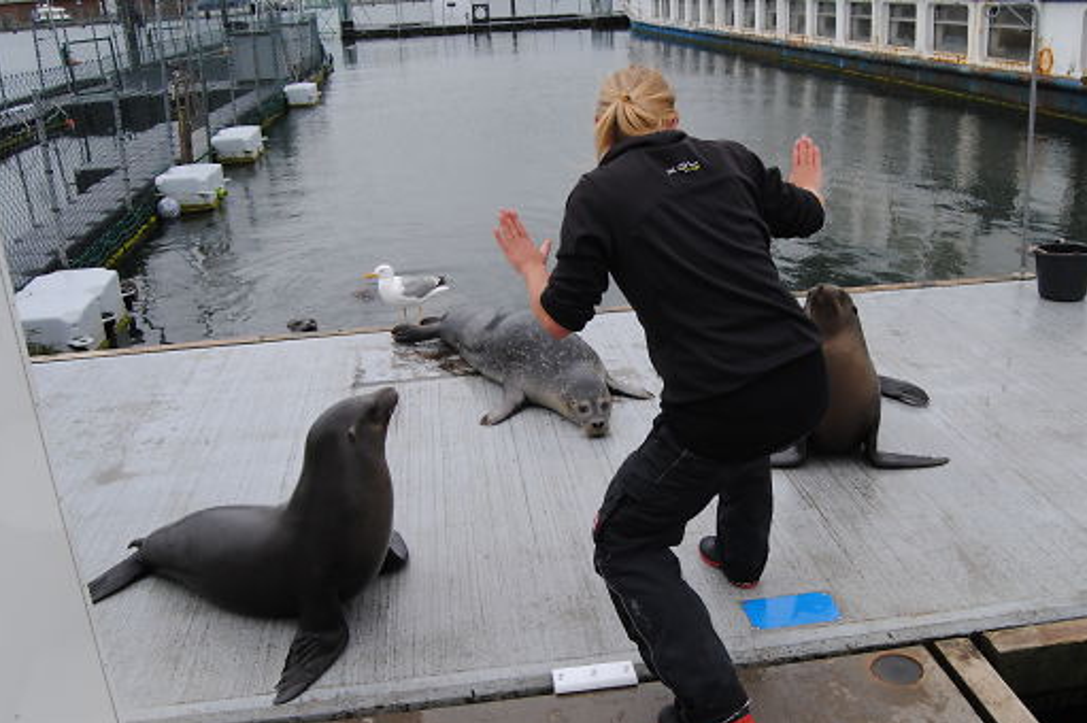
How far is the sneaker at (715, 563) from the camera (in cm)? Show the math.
Edges: (700, 539), (751, 589)
True size parallel to the image plane ≈ 21.3 cm
Size in the image = √((751 - 700)² + (589 - 539)²) = 71 px
Focal length ≈ 1000 px
Distance from the camera = focal length · true size / size in the image = 1000 · 21.3 / 71 = 300.0 cm
